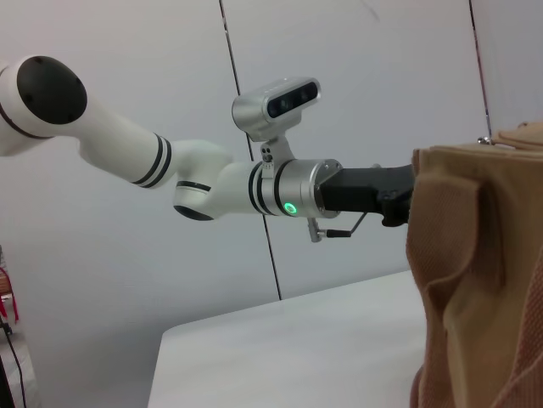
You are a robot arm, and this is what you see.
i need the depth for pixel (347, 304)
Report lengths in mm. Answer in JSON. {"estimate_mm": 757}
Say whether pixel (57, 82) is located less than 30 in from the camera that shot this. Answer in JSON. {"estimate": true}
